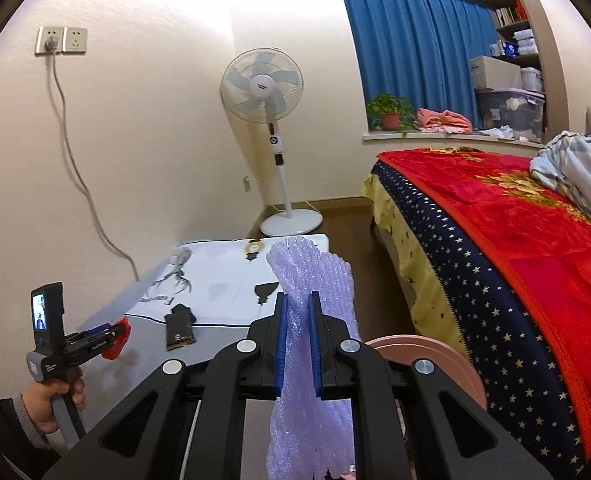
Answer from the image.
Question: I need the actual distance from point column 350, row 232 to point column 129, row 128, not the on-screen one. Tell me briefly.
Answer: About 1.21 metres.

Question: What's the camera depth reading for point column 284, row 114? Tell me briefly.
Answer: I'd say 1.21 metres.

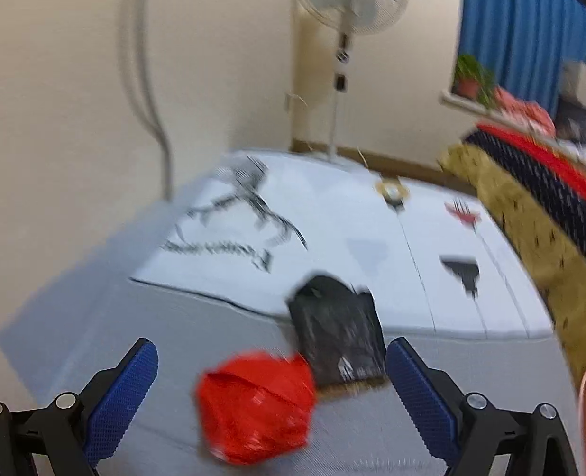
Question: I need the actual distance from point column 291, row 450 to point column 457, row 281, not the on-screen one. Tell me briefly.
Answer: About 0.26 metres.

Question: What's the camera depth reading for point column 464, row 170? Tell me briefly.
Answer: I'd say 0.90 metres.

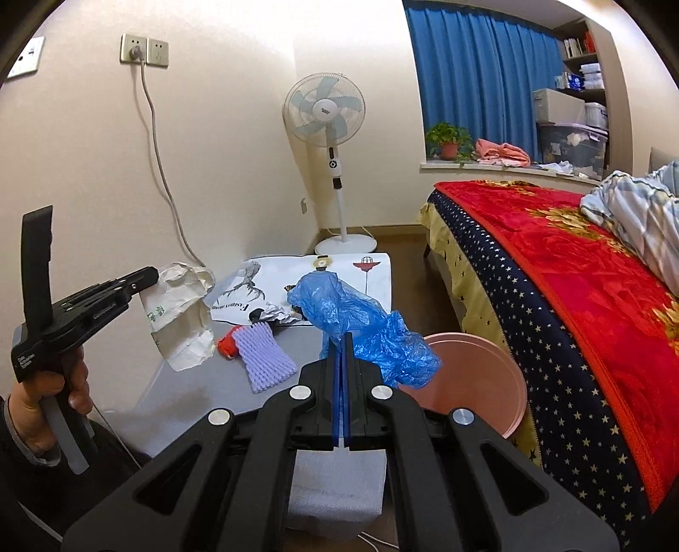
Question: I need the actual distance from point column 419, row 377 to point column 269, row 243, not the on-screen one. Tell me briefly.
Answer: About 1.03 metres.

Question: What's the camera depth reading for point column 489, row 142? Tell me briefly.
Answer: I'd say 1.66 metres.

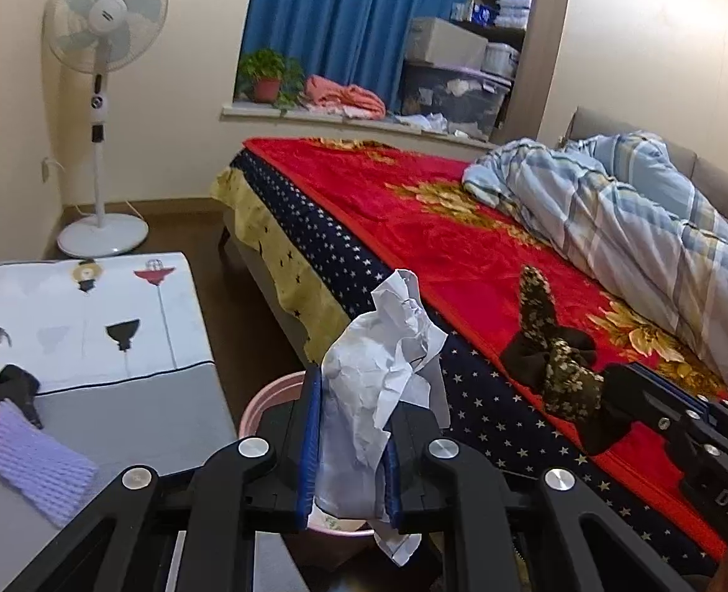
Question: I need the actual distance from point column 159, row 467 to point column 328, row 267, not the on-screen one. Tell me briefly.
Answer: About 0.42 metres.

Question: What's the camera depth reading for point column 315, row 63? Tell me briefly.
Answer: I'd say 2.07 metres.

